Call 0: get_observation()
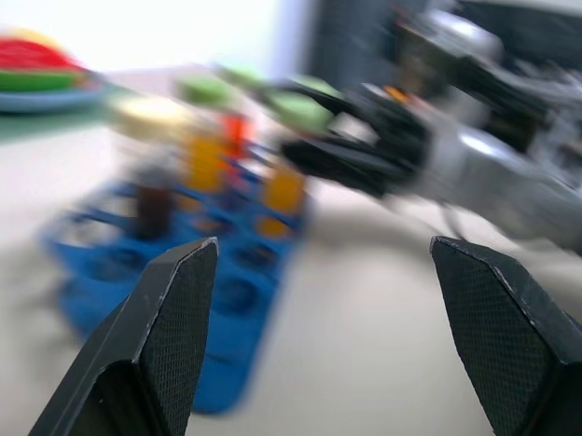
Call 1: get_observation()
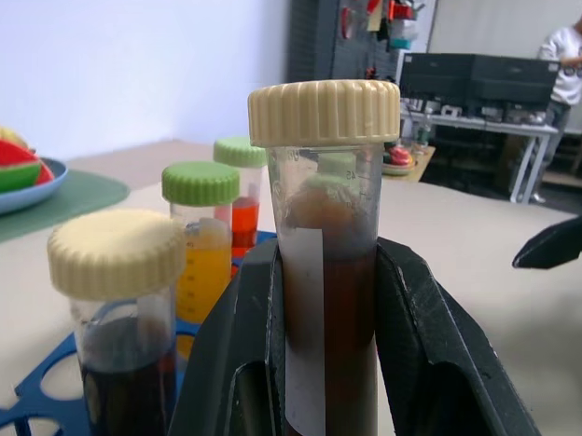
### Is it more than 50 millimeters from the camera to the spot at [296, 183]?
Yes.

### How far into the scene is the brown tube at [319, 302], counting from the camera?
Approximately 81 millimeters.

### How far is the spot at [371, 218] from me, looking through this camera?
The camera is 82 millimeters from the spot at [371, 218].

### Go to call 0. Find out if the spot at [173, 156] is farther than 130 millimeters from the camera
Yes.

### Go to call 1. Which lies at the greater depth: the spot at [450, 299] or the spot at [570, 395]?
The spot at [570, 395] is further.

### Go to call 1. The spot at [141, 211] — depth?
It's about 122 millimeters away.

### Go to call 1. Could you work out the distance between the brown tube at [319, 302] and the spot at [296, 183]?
Around 26 millimeters.

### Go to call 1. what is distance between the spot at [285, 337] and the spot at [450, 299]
Somewhere around 39 millimeters.

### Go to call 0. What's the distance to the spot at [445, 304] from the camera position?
95 millimeters from the camera.

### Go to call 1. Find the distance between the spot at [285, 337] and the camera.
Looks like 88 millimeters.

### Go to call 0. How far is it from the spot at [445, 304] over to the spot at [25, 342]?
Around 207 millimeters.

